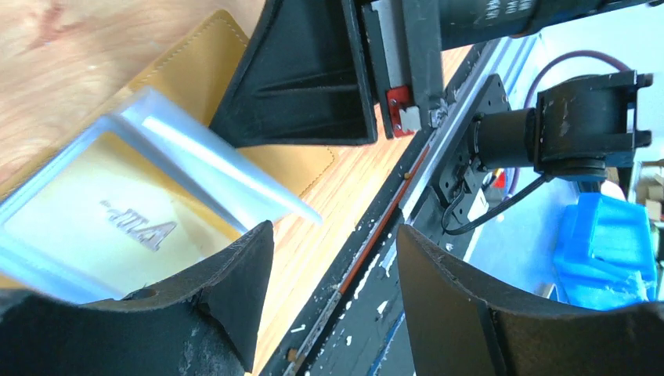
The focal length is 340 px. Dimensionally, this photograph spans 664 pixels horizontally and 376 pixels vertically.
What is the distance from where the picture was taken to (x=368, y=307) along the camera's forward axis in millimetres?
280

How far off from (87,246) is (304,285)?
0.132m

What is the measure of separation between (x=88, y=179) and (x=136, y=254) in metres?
0.039

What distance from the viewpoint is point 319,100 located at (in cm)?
13.8

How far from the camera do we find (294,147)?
0.221 meters

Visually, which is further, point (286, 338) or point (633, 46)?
point (633, 46)

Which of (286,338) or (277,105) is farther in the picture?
(286,338)

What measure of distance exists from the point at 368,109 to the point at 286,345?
0.596 ft

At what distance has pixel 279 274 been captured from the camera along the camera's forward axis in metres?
0.223

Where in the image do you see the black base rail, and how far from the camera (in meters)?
(369, 313), 0.281 meters

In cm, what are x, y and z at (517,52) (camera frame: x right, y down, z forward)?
(26.3, -20.4, 49.1)

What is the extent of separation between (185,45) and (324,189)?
126 millimetres

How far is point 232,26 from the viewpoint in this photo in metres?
0.180

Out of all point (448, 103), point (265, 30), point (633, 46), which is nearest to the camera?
point (265, 30)

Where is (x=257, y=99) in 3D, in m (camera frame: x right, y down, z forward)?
(-0.034, -0.039, 0.141)

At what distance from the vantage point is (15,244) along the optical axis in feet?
0.428

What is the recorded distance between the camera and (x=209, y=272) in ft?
0.291

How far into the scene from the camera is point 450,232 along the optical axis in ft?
1.106
